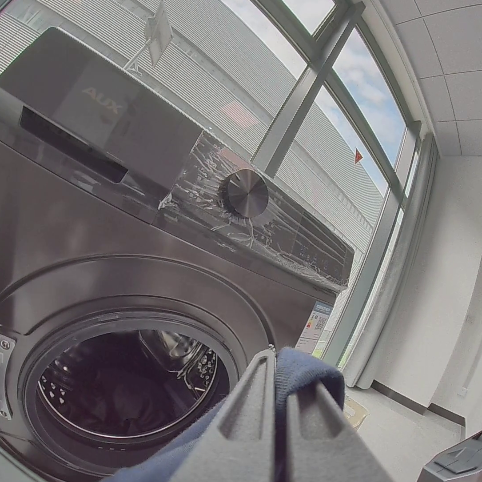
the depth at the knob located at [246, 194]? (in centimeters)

27.0cm

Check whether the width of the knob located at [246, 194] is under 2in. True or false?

False

